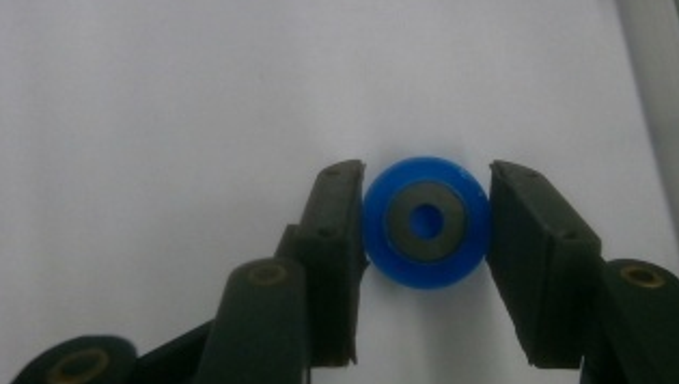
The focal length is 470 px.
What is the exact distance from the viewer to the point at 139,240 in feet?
0.418

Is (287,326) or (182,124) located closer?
(287,326)

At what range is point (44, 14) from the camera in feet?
0.435

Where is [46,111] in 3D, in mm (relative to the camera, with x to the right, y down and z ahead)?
(-78, -22, 131)

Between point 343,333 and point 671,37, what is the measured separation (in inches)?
4.64

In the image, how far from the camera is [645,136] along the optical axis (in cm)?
11.6

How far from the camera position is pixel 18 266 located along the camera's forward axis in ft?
0.425

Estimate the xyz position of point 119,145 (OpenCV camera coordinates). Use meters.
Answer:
(-0.058, -0.012, 0.129)

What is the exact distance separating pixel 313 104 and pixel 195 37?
37 millimetres

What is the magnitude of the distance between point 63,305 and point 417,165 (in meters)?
0.100

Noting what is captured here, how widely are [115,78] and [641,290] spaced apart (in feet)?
0.426

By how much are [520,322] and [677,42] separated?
97 mm

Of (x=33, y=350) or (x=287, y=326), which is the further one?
(x=33, y=350)

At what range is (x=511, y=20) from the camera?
121mm

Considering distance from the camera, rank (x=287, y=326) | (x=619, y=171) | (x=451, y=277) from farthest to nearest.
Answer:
1. (x=619, y=171)
2. (x=451, y=277)
3. (x=287, y=326)

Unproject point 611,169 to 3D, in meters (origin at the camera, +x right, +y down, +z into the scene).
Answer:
(0.071, -0.006, 0.117)

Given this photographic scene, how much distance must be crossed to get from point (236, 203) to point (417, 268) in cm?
5.7

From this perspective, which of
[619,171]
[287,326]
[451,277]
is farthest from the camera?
[619,171]

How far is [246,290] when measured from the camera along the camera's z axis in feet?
0.212

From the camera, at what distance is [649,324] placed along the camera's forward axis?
0.054 m

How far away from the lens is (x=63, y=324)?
128mm

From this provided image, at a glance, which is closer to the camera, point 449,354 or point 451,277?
point 451,277

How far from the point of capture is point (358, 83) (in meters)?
0.124
